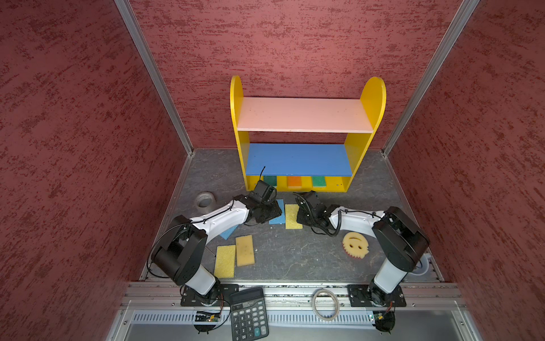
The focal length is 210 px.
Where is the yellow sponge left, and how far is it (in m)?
(224, 262), 0.818 m
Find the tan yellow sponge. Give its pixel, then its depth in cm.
(244, 247), 84.9 cm
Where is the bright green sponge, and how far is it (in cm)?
(318, 181), 105.6 cm
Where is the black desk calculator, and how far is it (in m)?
(251, 301), 0.711 m
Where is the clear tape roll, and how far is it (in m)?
(203, 199), 1.008 m
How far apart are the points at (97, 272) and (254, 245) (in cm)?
51.3
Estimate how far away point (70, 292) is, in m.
0.56
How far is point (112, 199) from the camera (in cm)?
69.5
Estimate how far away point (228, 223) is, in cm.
56.1
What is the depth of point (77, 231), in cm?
57.2
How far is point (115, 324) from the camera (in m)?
0.70
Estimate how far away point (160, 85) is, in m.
0.94
